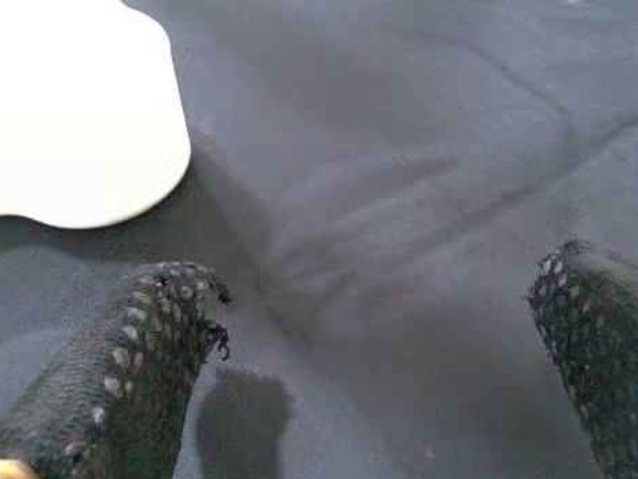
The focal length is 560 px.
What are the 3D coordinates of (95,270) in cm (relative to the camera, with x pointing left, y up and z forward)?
(6.3, -0.9, 15.7)

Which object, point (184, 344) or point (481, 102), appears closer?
point (184, 344)

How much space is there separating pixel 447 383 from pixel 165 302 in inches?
3.11

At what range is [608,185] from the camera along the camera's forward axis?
0.594 ft

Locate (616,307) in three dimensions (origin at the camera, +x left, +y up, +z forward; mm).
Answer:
(-40, -9, 74)

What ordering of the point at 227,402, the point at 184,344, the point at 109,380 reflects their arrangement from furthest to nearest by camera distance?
1. the point at 227,402
2. the point at 184,344
3. the point at 109,380

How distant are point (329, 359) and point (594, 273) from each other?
7.5 centimetres

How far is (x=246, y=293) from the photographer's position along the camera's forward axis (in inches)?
6.05

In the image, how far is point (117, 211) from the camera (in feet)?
0.522

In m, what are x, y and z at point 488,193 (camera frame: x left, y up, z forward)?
(-0.055, 0.015, 0.179)

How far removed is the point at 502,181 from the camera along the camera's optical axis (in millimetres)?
183

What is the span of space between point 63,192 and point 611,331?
0.145 meters

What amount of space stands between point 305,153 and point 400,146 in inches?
1.29

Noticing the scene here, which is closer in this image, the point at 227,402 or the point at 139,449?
the point at 139,449

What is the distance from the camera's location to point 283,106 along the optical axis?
0.206 m

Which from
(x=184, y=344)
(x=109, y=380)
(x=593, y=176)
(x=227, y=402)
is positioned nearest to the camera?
(x=109, y=380)

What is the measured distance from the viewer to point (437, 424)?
0.414 ft

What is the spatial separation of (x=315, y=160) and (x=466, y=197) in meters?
0.051

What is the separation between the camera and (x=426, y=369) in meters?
0.136

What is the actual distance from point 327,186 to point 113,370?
123 millimetres

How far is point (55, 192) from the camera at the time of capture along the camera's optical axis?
161mm

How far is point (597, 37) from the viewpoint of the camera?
8.94 inches

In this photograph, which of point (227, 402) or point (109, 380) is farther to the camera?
point (227, 402)
